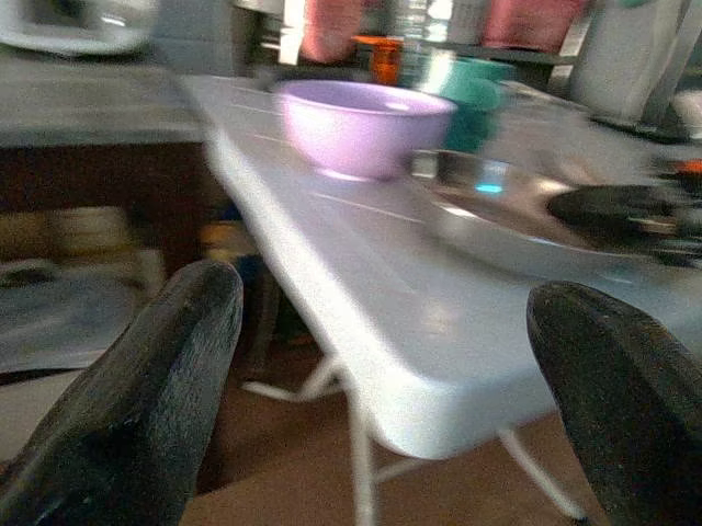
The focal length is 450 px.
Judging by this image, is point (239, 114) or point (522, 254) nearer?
point (522, 254)

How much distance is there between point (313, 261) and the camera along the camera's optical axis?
26.4cm

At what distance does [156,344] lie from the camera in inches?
2.58

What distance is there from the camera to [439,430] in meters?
0.187

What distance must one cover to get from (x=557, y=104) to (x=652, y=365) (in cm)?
94.8

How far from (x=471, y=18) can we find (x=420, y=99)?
64.7cm

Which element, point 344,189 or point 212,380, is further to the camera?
point 344,189

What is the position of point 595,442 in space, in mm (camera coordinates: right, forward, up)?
(40, 75, -31)

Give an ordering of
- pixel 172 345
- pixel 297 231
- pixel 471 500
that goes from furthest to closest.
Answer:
pixel 471 500 > pixel 297 231 > pixel 172 345

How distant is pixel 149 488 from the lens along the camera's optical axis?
0.200ft

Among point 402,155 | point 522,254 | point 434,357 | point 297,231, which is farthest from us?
point 402,155

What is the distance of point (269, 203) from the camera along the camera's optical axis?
13.12 inches

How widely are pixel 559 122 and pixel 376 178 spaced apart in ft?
1.707

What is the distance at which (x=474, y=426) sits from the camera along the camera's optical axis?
191 mm

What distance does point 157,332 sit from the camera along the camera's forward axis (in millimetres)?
68

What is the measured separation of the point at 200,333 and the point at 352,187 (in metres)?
0.296

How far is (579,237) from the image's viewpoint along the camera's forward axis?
29.6 centimetres

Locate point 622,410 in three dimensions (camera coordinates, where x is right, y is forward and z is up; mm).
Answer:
(42, 69, -23)

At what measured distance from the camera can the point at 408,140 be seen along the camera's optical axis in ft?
1.076

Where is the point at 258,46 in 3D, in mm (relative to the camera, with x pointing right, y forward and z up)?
(-199, 888, 433)

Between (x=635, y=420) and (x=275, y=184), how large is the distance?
0.317m

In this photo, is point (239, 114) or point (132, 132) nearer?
point (132, 132)

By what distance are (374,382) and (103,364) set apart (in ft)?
0.510
